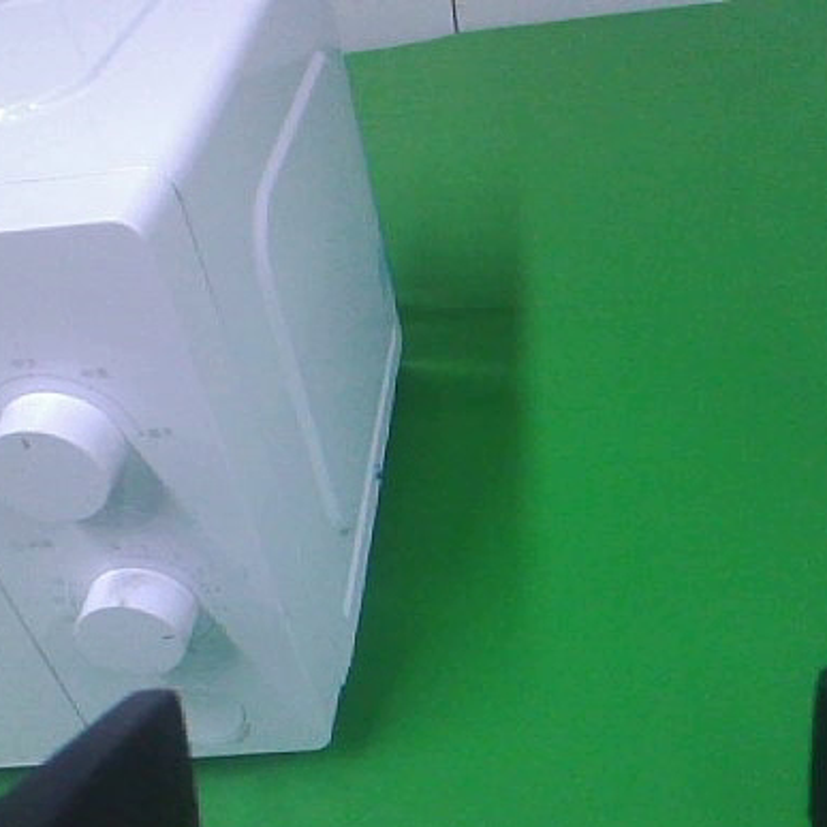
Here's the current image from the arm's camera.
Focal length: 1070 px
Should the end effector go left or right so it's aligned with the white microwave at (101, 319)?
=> left
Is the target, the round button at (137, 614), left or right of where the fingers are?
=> left
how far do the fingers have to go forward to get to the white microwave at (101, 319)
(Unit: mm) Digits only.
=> 186
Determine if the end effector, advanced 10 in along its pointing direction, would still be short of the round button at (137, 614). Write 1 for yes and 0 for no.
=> 0
